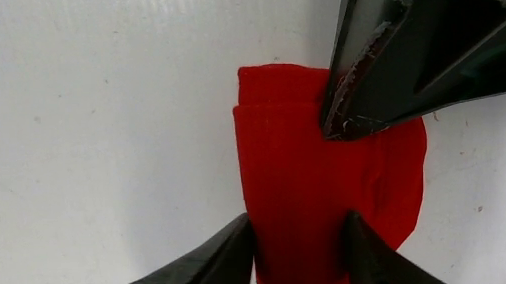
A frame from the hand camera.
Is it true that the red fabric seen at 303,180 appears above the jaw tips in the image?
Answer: Yes.
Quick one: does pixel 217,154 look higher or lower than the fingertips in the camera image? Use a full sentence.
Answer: In the camera image, pixel 217,154 appears higher than the fingertips.
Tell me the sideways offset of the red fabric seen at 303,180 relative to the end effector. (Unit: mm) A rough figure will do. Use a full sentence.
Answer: The lateral move that lines the hand up with the red fabric seen at 303,180 is 2 millimetres right.
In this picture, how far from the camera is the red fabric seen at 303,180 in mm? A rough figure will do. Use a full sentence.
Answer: Relative to the camera, the red fabric seen at 303,180 sits at a depth of 126 millimetres.
